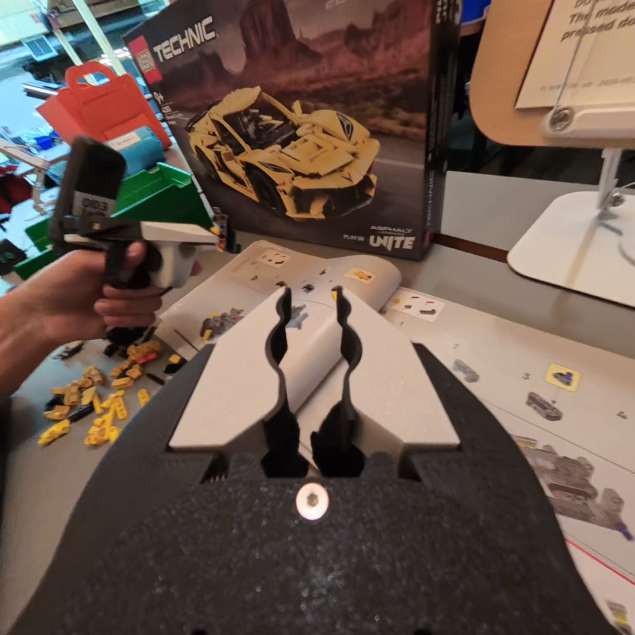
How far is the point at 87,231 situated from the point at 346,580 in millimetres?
299

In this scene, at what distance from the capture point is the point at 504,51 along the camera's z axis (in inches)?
7.39

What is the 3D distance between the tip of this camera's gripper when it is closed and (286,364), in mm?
91

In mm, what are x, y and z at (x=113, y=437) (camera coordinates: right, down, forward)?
(-193, 113, 252)

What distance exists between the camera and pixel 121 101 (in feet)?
3.363

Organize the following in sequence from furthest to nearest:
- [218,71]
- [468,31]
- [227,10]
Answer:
[468,31], [218,71], [227,10]

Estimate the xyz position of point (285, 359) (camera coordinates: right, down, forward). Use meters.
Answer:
(-0.026, 0.036, 0.223)

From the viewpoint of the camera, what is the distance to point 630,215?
266 millimetres

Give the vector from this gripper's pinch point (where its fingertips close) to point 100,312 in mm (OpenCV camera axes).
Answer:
(-209, 11, 105)

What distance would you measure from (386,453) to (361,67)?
27.7 centimetres

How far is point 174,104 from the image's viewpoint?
357 millimetres

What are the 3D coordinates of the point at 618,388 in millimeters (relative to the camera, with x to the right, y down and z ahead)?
(202, 47, 178)

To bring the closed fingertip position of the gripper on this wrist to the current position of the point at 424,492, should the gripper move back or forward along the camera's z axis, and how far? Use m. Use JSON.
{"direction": "back", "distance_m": 0.102}

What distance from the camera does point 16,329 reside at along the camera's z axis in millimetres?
250

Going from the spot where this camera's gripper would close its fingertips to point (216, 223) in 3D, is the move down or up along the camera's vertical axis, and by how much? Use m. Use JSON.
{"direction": "up", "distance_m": 0.069}

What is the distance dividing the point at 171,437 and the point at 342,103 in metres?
0.287

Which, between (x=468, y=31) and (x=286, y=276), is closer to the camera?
(x=286, y=276)

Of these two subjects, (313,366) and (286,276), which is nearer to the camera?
(313,366)

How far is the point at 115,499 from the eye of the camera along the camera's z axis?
0.053m

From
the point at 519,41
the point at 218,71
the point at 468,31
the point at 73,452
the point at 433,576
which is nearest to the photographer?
the point at 433,576

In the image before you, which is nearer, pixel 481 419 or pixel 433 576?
pixel 433 576

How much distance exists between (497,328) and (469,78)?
2098 millimetres

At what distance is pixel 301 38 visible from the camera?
0.730 ft

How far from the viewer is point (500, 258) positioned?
28.5cm

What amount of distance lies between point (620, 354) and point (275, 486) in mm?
268

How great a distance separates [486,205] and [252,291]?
0.329m

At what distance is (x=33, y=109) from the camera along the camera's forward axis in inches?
167.01
